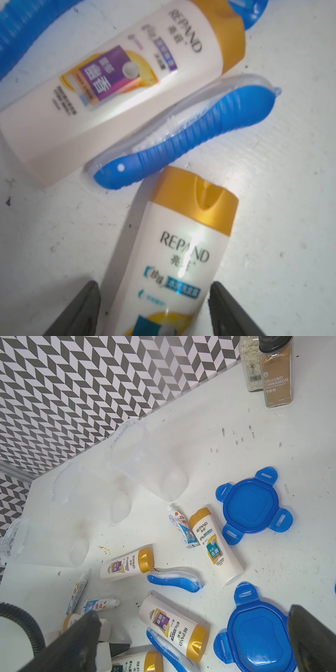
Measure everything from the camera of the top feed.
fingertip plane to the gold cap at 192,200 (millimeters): 5
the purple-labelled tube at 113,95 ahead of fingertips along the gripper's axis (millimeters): 22
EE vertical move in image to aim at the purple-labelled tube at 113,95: up
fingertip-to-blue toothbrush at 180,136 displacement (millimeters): right: 17, up: 64, forward: 26
